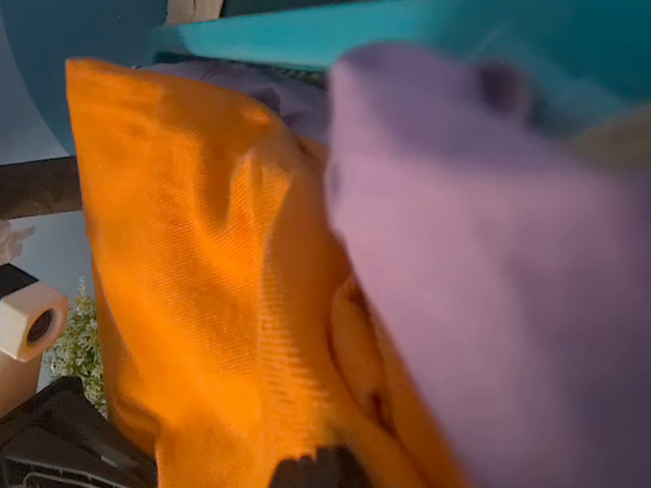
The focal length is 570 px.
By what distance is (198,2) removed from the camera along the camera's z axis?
0.538 metres

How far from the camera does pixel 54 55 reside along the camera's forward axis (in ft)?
2.117

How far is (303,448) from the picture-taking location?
9.4 centimetres

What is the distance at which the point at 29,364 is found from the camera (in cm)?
31.6

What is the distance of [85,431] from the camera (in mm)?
318

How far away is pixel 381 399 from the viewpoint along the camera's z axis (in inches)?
3.69

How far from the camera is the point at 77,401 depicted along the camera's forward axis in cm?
33.1

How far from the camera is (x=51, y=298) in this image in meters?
0.309
